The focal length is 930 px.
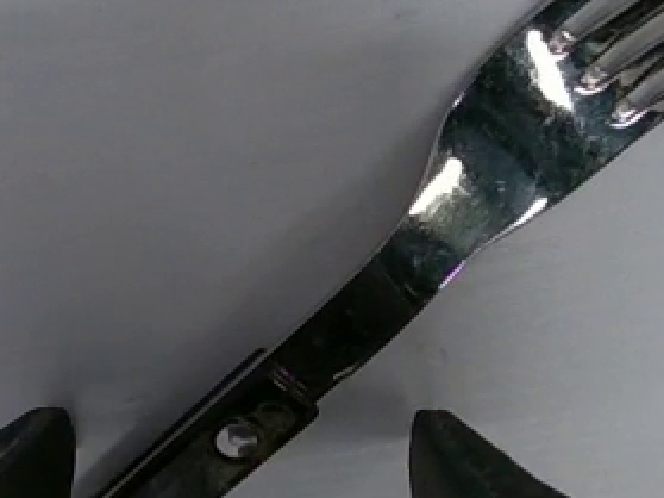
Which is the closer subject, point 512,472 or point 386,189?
point 512,472

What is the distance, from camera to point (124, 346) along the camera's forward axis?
5.51 inches

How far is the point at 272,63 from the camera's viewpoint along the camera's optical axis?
0.124m

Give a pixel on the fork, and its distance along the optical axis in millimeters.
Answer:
(477, 191), 132 millimeters

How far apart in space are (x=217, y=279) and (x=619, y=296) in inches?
2.41

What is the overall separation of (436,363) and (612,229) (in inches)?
1.30

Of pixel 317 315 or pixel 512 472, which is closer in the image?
pixel 512 472

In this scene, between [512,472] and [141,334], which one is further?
[141,334]

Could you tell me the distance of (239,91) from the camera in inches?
4.94

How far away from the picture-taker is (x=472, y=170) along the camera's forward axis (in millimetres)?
131

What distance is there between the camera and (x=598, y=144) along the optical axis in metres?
0.130

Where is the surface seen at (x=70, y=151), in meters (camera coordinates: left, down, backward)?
(0.036, -0.013, -0.127)

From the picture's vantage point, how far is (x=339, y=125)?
129 millimetres

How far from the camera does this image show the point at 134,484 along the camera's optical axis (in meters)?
0.141

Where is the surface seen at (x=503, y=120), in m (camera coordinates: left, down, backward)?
(-0.023, -0.017, -0.128)

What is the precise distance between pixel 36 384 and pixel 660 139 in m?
0.099

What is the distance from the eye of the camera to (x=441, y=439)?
12.5 centimetres

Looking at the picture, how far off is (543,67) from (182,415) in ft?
0.242
